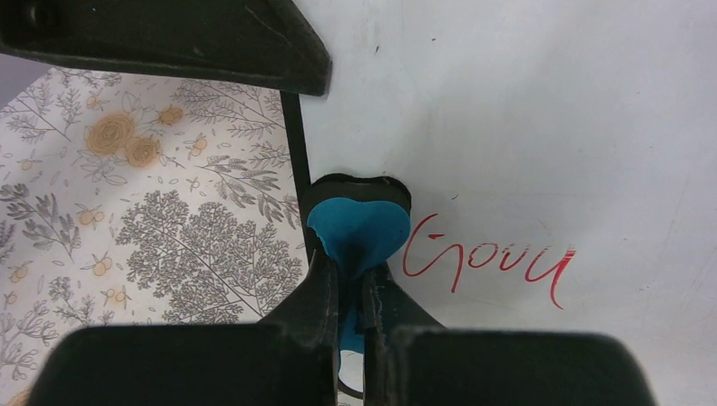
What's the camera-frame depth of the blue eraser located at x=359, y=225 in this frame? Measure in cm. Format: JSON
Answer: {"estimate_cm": 11.9}
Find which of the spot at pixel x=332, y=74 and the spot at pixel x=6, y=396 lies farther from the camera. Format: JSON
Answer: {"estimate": "spot at pixel x=6, y=396"}
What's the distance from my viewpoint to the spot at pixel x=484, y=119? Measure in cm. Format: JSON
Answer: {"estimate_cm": 11.9}
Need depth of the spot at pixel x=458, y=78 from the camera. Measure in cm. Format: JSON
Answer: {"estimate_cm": 11.3}
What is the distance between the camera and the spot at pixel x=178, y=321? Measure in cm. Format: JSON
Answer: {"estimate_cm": 26.5}
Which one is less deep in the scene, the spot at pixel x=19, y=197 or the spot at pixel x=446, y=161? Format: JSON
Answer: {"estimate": "spot at pixel x=446, y=161"}
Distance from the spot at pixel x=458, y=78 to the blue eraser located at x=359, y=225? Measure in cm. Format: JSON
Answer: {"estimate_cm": 5.1}
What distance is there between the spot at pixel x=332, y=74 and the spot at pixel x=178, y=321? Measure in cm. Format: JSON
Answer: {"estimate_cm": 22.2}
